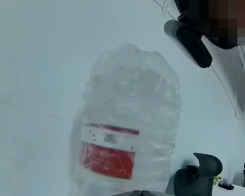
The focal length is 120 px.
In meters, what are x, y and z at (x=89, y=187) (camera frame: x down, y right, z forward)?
(0.174, -0.074, 0.189)

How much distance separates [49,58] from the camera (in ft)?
1.296

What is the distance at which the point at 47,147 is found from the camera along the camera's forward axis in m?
0.324

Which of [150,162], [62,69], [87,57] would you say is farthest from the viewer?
[87,57]

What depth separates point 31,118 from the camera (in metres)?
0.326

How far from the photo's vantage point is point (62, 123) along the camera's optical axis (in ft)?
1.204

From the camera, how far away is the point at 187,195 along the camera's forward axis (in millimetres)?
477

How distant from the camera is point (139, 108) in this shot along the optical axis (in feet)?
0.749

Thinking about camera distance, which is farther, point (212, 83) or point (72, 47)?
point (212, 83)

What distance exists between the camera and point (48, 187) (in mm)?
280

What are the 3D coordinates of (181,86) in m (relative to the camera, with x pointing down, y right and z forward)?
(-0.096, 0.399, 0.761)

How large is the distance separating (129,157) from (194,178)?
28.90 inches

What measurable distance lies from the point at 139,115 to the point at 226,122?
195.2 centimetres

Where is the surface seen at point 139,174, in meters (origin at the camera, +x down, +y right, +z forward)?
(0.144, 0.031, 0.187)

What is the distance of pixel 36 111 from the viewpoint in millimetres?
338

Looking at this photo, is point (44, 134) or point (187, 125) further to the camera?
point (187, 125)

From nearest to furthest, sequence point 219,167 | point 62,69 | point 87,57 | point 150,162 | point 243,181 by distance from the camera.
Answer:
point 150,162 < point 62,69 < point 87,57 < point 219,167 < point 243,181

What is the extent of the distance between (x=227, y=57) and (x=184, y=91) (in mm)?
2071

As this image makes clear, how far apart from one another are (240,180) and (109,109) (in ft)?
14.638

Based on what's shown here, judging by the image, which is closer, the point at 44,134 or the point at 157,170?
the point at 157,170

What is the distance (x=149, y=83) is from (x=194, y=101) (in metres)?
0.766

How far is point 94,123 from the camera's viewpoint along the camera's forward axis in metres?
0.240

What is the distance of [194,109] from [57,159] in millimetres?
941
